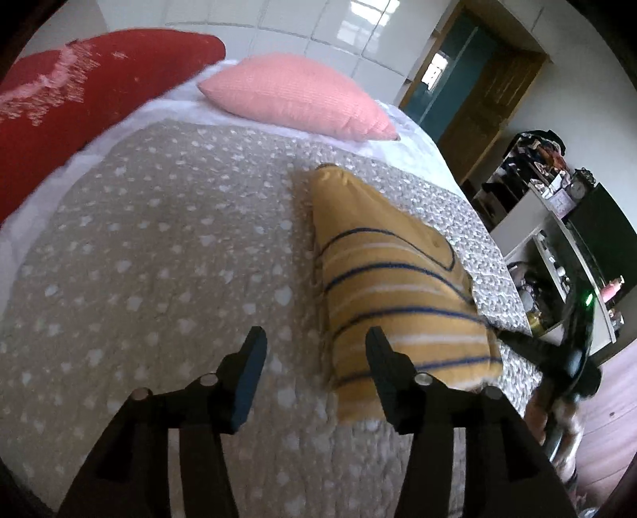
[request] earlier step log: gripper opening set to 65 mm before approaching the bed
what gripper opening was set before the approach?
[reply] The gripper opening was set to 65 mm.
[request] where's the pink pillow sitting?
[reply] The pink pillow is on the bed, next to the tiled wall.
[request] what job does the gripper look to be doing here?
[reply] It looks like it's folding or handling a piece of clothing on a bed.
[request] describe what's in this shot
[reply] A wrist-view shot of black gripper jaws over a bed with a grey patterned cover, a folded mustard striped garment, pink and red pillows, a second gripper at the right, and a cluttered shelf and open door behind.
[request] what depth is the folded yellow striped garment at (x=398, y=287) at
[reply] 7.4 inches
